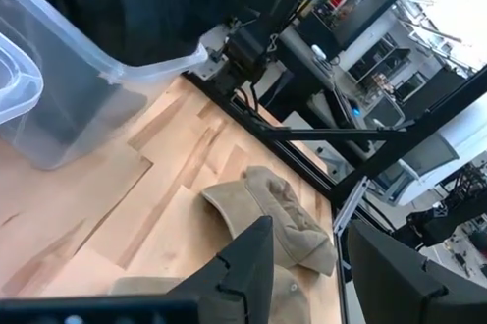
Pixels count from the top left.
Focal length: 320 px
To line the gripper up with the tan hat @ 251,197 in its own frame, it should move 6 cm left and 13 cm down.
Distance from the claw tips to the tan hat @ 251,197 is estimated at 36 cm.
